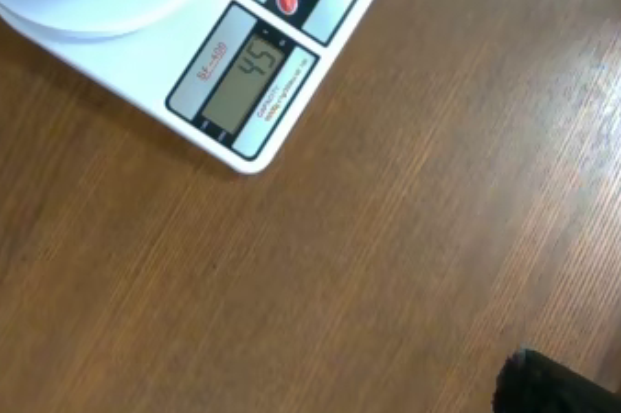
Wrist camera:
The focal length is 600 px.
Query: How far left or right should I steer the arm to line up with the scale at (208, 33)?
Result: Left 1.0 cm.
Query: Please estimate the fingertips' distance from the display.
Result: 23.8 cm.
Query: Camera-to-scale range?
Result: 31.3 cm.
